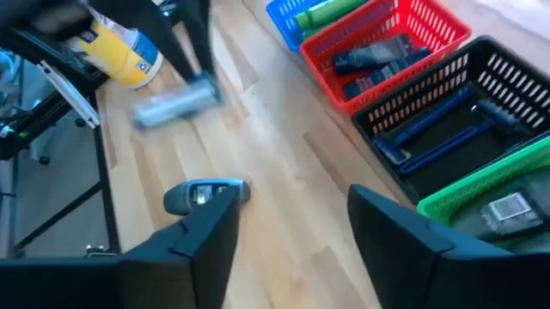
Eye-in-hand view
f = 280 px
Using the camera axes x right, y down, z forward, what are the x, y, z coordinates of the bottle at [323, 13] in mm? (67, -190, 378)
